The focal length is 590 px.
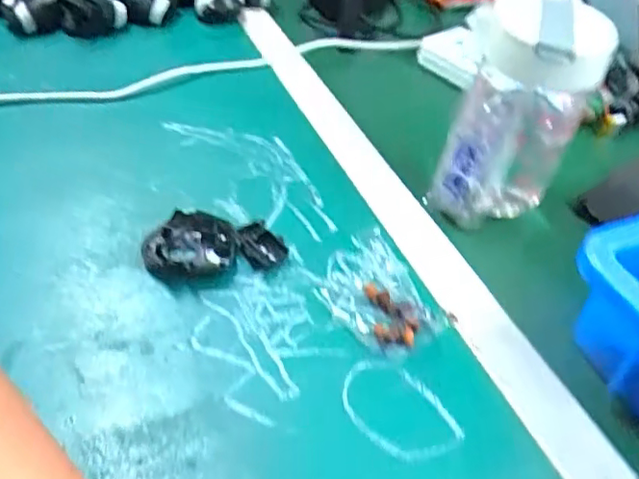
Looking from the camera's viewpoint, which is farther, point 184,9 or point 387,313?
point 184,9

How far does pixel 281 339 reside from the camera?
364mm

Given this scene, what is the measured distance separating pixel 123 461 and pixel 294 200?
0.226 m

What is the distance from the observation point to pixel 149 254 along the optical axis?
39.6 cm

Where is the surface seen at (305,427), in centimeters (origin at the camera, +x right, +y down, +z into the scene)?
(-0.8, 10.3, 32.4)

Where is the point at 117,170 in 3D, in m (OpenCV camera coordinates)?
(-0.163, -0.056, 0.480)

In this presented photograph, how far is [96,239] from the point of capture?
1.375 feet

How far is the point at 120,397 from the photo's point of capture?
328 mm

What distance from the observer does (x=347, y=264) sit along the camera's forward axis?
41.3 cm

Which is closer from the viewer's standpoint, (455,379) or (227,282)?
(455,379)

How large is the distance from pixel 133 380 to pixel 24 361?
6.8cm

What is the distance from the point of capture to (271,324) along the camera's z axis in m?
0.374

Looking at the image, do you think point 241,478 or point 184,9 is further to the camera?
point 184,9

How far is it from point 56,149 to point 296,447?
34.5cm

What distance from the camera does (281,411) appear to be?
33.1 cm

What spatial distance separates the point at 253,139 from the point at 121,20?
9.01 inches

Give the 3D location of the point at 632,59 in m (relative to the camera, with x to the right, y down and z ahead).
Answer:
(0.341, -0.197, 0.646)

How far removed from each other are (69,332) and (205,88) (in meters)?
0.289

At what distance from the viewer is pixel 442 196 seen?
472 mm

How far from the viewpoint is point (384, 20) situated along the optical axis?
77.8cm

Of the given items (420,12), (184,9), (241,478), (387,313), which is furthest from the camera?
(420,12)

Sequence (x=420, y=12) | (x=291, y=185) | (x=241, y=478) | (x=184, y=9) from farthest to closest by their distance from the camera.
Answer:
(x=420, y=12) → (x=184, y=9) → (x=291, y=185) → (x=241, y=478)

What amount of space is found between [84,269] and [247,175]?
147 millimetres
